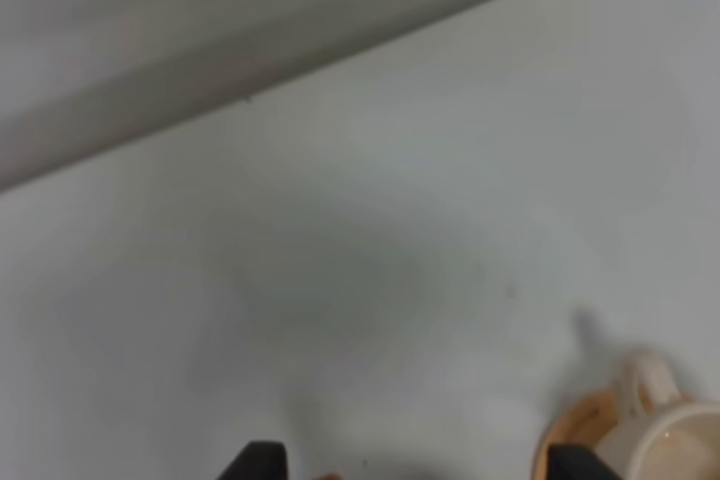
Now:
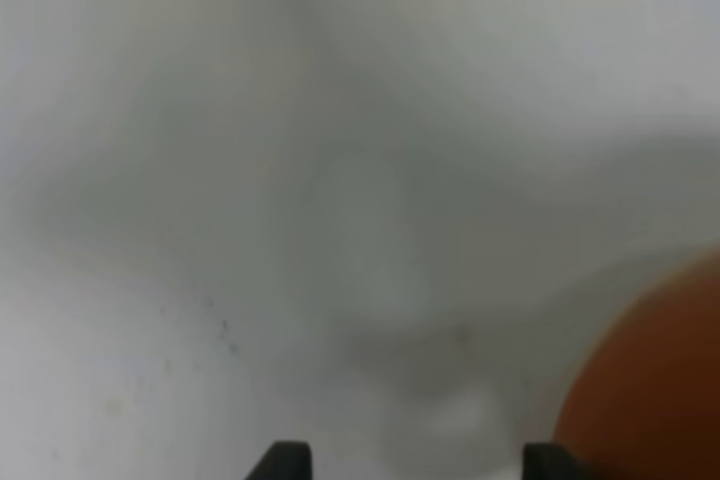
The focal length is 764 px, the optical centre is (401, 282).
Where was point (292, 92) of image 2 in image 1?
[51, 391]
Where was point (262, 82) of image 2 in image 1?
[27, 381]
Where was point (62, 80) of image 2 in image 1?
out of view
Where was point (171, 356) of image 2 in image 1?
out of view
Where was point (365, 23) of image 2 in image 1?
[119, 342]
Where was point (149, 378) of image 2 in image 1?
out of view
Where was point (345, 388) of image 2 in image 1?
out of view
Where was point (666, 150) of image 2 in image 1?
[334, 452]
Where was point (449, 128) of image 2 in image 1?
[174, 425]
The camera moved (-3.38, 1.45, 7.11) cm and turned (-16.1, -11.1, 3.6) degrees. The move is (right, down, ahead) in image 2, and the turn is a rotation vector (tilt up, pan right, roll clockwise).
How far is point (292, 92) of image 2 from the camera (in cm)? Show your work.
Match in image 1: (51, 391)
Lens distortion: small
Without the rotation = (51, 391) rotated by (16.1, 11.1, -3.6) degrees = (219, 190)
Shift in y = 190 - 92 = 98 px
Pixels from centre = 190 - 282 = -92 px
Depth = (focal length × move down - pixels from centre × move ahead) / shift = (764 × 1.45 - (-92) × 7.11) / 98 = (1107.8 - (-654.12)) / 98 = 1761.92 / 98 = 18.0 cm
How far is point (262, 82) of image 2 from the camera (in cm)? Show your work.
Match in image 1: (27, 381)
Lens distortion: small
Without the rotation = (27, 381) rotated by (16.1, 11.1, -3.6) degrees = (197, 182)
Shift in y = 182 - 82 = 100 px
Pixels from centre = 182 - 282 = -100 px
Depth = (focal length × move down - pixels from centre × move ahead) / shift = (764 × 1.45 - (-100) × 7.11) / 100 = (1107.8 - (-711)) / 100 = 1818.8 / 100 = 18.2 cm
